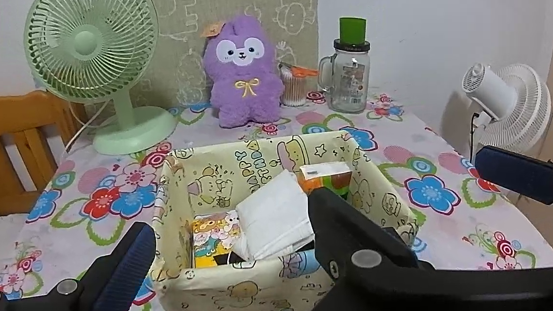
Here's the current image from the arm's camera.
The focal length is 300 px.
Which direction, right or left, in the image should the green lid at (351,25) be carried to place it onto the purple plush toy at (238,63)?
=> left
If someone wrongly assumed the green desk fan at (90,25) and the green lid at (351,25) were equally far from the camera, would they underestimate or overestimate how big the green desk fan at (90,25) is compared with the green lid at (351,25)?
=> overestimate
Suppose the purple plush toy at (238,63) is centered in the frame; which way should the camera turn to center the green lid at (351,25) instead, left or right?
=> right
